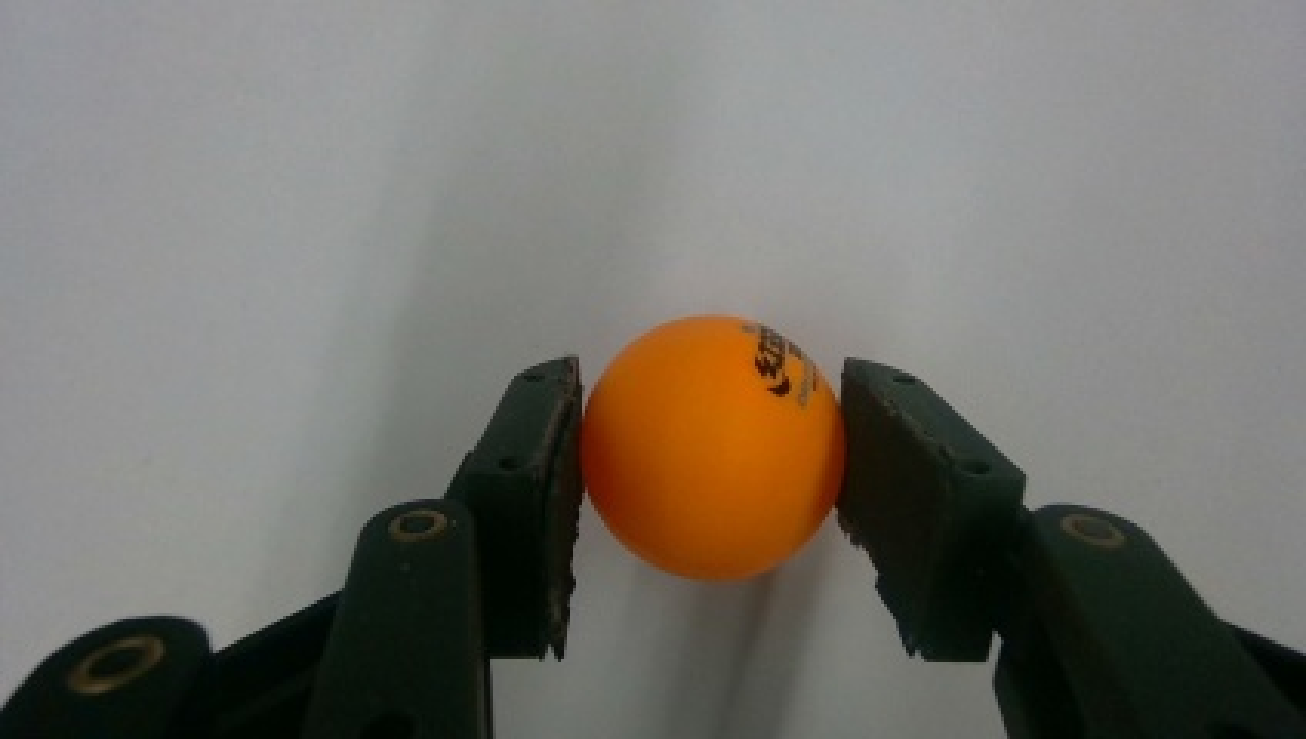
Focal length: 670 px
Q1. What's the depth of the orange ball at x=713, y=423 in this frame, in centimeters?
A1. 7.9 centimeters.

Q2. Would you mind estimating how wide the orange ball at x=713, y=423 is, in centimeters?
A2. 3.4 centimeters.

